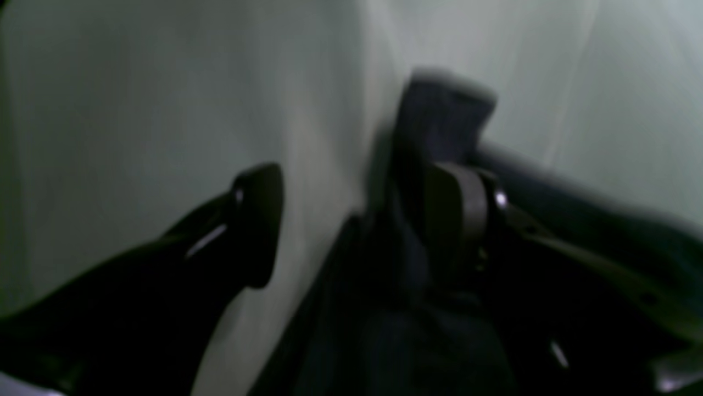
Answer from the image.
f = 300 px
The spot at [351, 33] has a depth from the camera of 18 centimetres.
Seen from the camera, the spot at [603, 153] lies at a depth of 21 centimetres.
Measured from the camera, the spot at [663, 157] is 22 centimetres away.
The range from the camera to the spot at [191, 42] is 17 centimetres.
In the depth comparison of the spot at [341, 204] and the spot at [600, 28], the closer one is the spot at [341, 204].
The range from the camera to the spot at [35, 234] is 14 centimetres.
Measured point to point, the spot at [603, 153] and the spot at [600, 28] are 10 centimetres apart.
